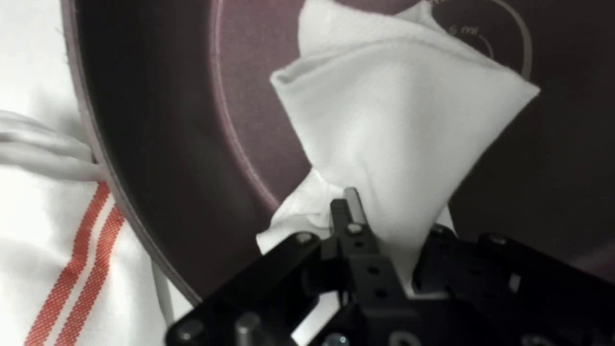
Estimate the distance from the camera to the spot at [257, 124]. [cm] 19.6 centimetres.
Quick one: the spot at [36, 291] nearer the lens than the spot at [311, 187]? No.
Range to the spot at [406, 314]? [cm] 7.8 centimetres.
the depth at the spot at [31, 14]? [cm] 21.0 centimetres.
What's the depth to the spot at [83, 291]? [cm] 21.2 centimetres.
